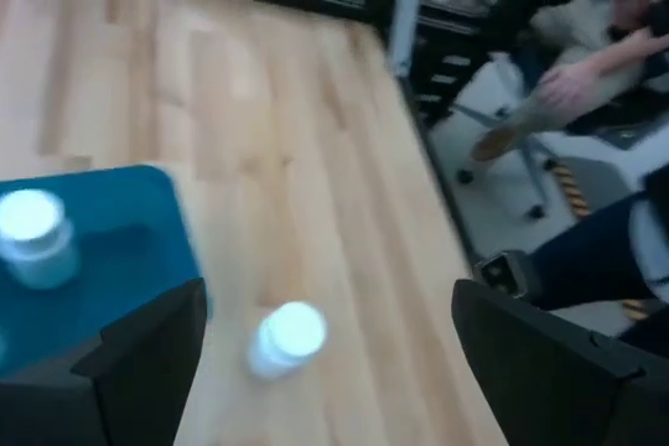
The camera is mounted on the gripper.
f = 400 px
How far is it, along the gripper's heading, from the fingertips to the white pill bottle @ 290,335? [centimeters] Answer: 11.9
what's the side-to-side gap from the fingers to the white pill bottle @ 290,335
[centimeters] Count right as positive. Answer: -1.4
Vertical offset of the white pill bottle @ 290,335 w.r.t. gripper axis, gripper frame. [centimeters] Positive means down. Answer: +9.6
